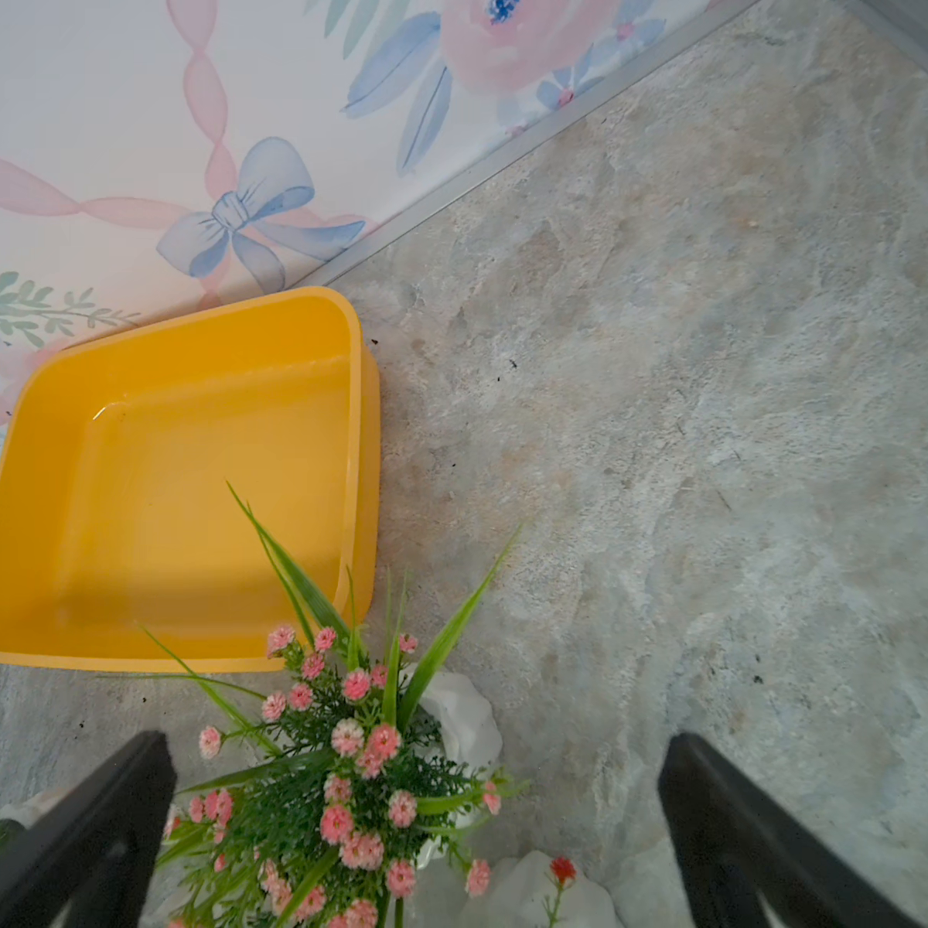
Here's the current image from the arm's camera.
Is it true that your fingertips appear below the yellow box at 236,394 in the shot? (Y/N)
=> Y
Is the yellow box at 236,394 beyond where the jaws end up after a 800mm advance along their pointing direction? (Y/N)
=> N
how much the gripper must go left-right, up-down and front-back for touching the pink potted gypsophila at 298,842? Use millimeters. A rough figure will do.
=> left: 49; down: 123; forward: 56
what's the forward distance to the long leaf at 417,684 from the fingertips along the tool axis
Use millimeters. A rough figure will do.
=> 102
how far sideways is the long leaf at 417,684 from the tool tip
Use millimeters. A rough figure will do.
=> left: 4
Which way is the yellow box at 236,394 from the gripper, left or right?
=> left
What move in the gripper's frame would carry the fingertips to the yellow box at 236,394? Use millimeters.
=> left: 178; down: 75; forward: 397
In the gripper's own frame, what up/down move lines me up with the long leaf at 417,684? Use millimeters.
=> down: 95
